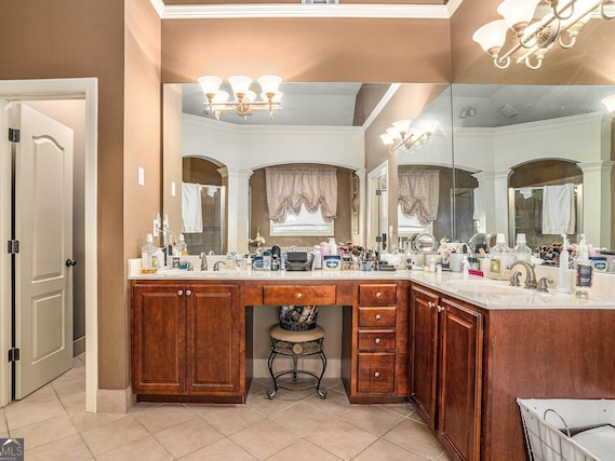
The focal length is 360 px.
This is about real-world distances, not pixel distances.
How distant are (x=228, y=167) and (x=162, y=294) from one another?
3.70ft

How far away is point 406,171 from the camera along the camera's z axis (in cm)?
294

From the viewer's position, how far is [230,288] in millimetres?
2336

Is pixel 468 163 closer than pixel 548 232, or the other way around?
pixel 548 232

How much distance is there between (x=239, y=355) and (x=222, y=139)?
66.0 inches

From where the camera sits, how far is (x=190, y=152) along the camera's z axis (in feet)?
9.43

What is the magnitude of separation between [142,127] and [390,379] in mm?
2410

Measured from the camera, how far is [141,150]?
2516 millimetres

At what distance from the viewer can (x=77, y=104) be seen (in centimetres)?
326

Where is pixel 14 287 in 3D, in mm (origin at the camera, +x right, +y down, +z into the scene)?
(-1982, 387, 2416)

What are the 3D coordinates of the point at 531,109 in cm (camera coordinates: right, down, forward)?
(121, -66, 198)

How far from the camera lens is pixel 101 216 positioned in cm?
228

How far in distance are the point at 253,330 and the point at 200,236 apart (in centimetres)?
86

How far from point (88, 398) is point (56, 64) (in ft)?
7.09

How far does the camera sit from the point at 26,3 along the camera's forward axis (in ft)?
7.61

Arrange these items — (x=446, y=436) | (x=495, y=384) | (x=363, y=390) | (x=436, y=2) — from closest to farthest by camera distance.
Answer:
(x=495, y=384), (x=446, y=436), (x=363, y=390), (x=436, y=2)

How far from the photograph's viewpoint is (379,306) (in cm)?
238

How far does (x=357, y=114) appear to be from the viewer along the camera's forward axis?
297 centimetres

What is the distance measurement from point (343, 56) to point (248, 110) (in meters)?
0.87

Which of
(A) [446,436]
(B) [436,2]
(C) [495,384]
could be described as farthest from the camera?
(B) [436,2]

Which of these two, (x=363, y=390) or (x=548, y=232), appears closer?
(x=548, y=232)

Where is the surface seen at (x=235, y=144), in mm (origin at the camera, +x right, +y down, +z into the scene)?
(-589, -702, 2928)

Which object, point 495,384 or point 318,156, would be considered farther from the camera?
point 318,156
